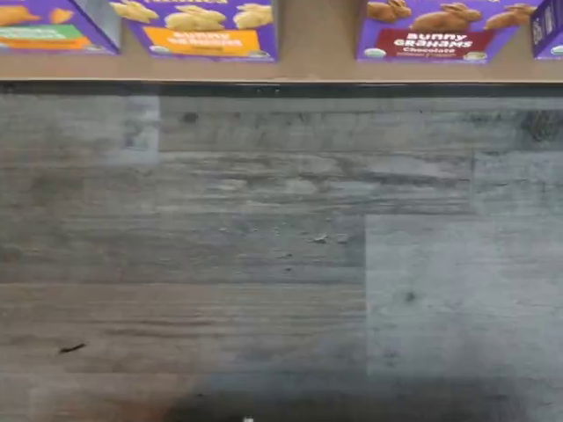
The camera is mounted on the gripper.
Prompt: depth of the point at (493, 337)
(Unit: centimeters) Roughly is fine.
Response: 60 cm

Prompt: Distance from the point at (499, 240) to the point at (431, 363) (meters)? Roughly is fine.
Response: 0.16 m

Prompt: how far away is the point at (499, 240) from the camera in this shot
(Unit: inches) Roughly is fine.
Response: 24 in

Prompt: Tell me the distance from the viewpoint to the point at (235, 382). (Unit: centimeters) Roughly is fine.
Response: 61 cm

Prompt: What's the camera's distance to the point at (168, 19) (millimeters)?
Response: 471 mm

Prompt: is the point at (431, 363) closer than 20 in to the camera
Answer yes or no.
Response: no

